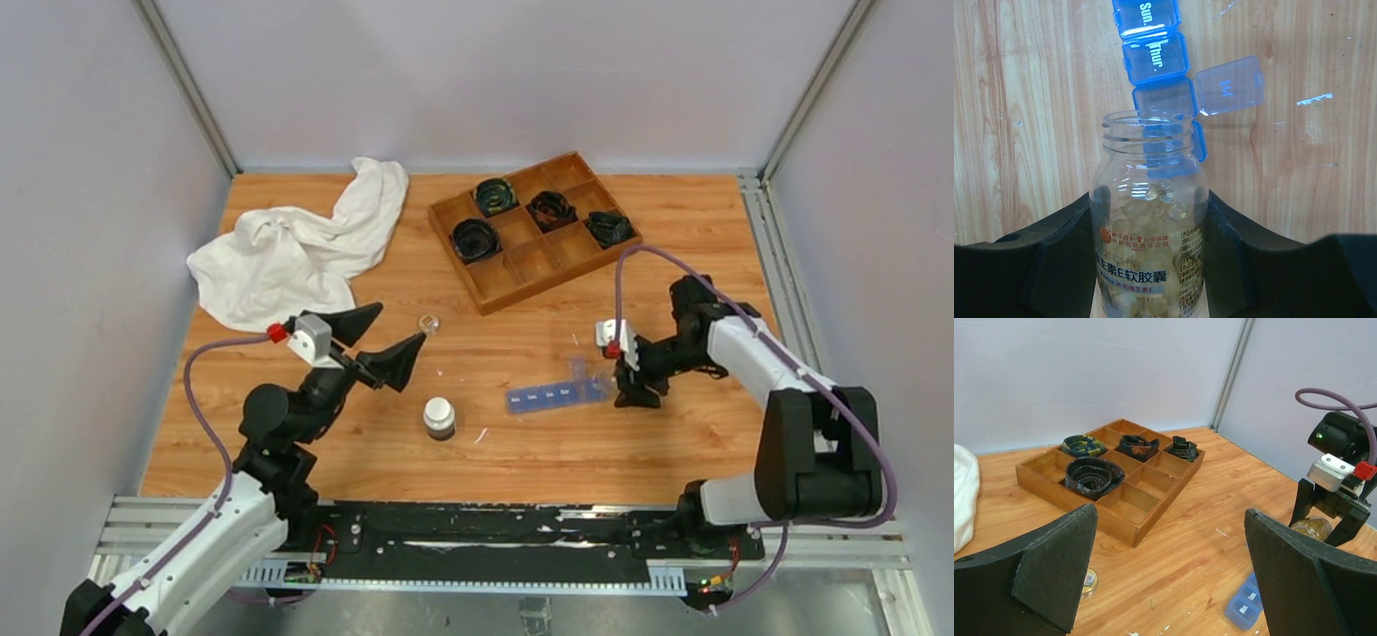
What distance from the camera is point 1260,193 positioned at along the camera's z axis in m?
0.192

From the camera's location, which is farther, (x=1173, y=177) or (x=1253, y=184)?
(x=1253, y=184)

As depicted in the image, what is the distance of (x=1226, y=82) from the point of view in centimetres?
15.4

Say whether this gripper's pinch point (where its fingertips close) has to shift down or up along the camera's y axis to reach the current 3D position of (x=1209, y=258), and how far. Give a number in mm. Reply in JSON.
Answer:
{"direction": "down", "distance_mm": 23}

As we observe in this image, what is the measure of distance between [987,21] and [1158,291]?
0.208 metres

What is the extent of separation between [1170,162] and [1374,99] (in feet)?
0.598

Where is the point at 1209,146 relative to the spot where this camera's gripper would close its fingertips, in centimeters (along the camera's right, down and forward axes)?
(4.0, -2.8, 4.0)

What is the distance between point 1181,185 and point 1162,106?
89 mm

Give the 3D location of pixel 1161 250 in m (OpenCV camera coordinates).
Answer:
(-0.001, 0.033, 0.092)

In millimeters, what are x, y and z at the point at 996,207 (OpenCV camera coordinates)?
(-128, 38, 195)

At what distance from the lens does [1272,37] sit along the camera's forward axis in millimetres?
180

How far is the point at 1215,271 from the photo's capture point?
9.4 cm

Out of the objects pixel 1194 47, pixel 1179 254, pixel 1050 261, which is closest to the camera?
pixel 1050 261

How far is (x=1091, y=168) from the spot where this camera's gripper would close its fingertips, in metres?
0.064

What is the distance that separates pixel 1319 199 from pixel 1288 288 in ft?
0.569

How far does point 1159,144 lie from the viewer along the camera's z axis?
9.0cm

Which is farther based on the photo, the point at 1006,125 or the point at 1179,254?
the point at 1006,125

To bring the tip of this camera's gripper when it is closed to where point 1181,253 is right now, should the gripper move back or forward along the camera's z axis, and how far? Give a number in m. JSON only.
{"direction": "back", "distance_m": 0.054}

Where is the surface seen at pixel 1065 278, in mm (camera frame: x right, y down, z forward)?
(-32, 39, 83)

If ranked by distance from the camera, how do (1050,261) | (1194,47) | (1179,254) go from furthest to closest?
(1194,47) > (1179,254) > (1050,261)

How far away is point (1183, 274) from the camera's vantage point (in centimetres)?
9.8

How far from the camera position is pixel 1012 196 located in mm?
194

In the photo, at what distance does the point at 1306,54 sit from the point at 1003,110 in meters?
0.223

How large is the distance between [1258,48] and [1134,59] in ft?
0.295

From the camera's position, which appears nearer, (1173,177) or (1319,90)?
(1173,177)

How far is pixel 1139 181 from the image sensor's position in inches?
3.56

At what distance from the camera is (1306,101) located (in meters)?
0.185
